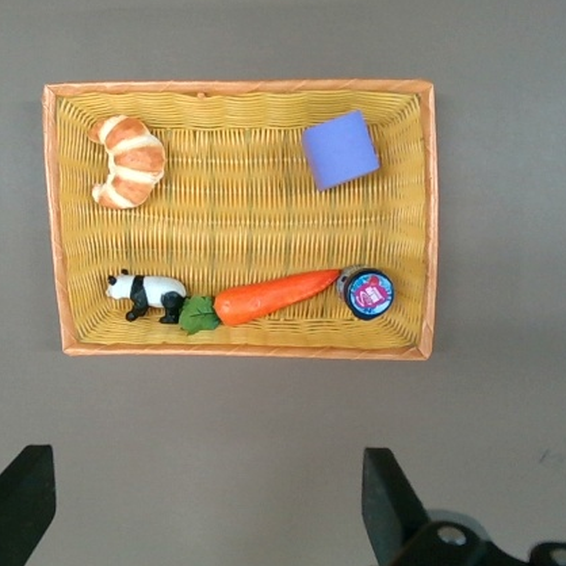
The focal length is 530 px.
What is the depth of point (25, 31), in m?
0.578
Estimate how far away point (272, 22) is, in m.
0.563
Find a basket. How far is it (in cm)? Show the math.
Location: (238, 214)
Opposite edges: (50, 220), (436, 220)
Apparent span = 436 - 50 = 386 px
Physical span: about 39.4 cm
Distance from the camera = focal length * physical span / apparent span = 530 * 39.4 / 386 = 54.1 cm
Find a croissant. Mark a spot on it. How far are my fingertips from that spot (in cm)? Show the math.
Where the fingertips would meet: pixel (208, 479), depth: about 16.4 cm
Croissant: pixel (136, 152), depth: about 53.7 cm
Ahead = object depth - fingertip depth = 53.7 - 16.4 = 37.3 cm
Right of the fingertips: about -9.7 cm
Down from the fingertips: about -19.4 cm
Straight-line distance = sqrt(ahead^2 + right^2 + down^2) = sqrt(37.3^2 + (-9.7)^2 + (-19.4)^2) = 43.1 cm
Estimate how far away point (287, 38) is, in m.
0.565
